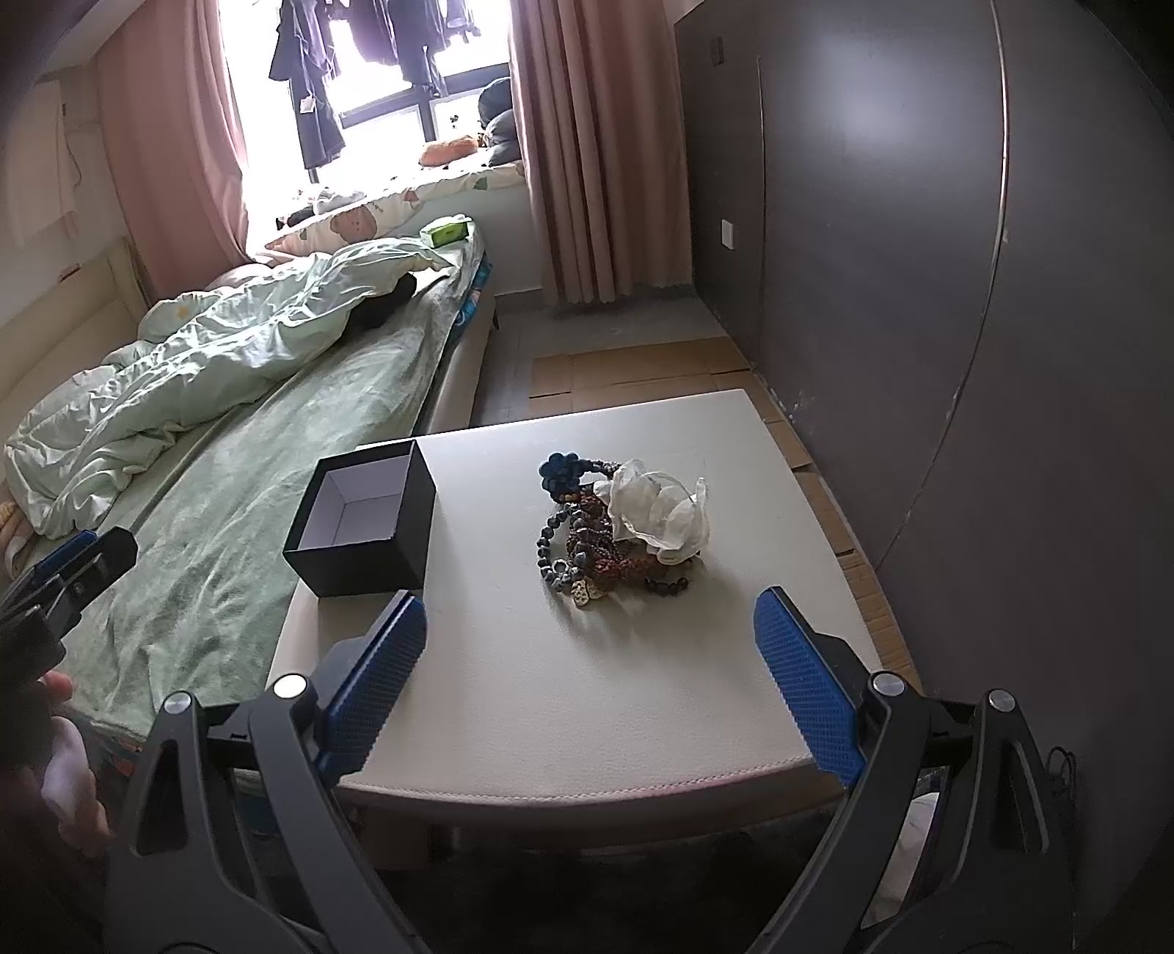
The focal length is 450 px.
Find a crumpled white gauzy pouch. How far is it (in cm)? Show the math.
Position in the image: (660, 514)
Opposite edges: (601, 499), (708, 528)
Apparent span = sqrt((708 - 601)**2 + (528 - 499)**2) = 111 px
True span ~ 7.9 cm
Depth = focal length * true span / apparent span = 450 * 7.9 / 111 = 32.0 cm
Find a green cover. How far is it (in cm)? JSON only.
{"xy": [220, 528], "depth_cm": 40.6}
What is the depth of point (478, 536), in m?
0.365
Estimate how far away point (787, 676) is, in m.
0.089
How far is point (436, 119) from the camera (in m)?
1.923
